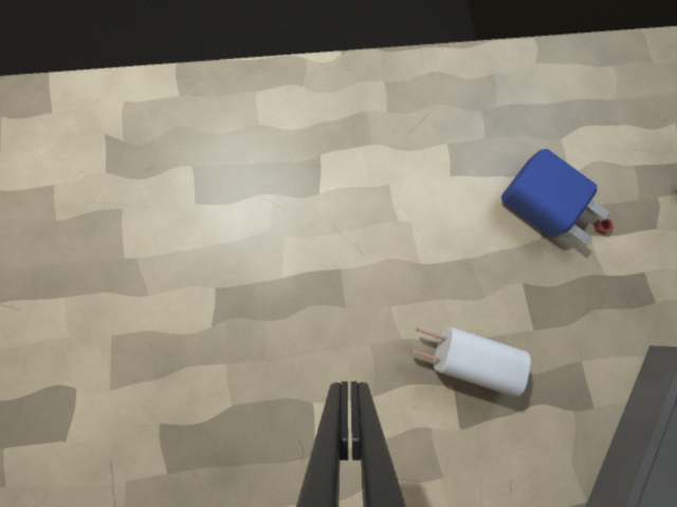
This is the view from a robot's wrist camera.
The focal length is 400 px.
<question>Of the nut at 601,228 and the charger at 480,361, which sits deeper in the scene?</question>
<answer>Comparing how far the nut at 601,228 and the charger at 480,361 are from the camera, the farther is the nut.</answer>
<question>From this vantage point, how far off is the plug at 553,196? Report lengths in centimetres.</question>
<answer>In this image, the depth of the plug at 553,196 is roughly 24.2 cm.</answer>
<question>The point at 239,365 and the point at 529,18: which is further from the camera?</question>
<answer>Out of the point at 239,365 and the point at 529,18, the one further from the camera is the point at 529,18.</answer>
